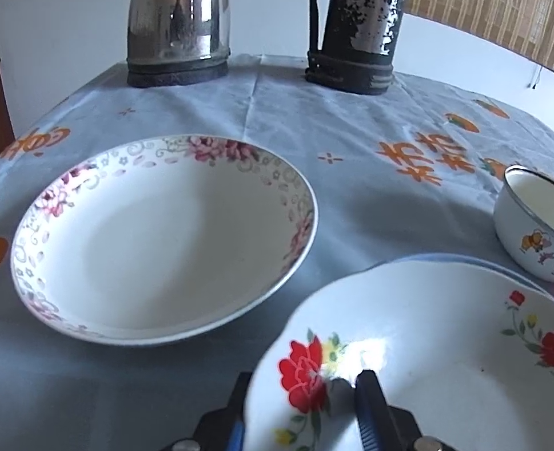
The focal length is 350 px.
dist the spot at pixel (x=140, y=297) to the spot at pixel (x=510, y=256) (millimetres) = 255
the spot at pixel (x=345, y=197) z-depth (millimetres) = 255
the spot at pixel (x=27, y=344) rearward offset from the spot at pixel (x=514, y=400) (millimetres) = 22
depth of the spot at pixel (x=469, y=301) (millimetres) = 142
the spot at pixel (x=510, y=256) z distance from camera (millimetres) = 223
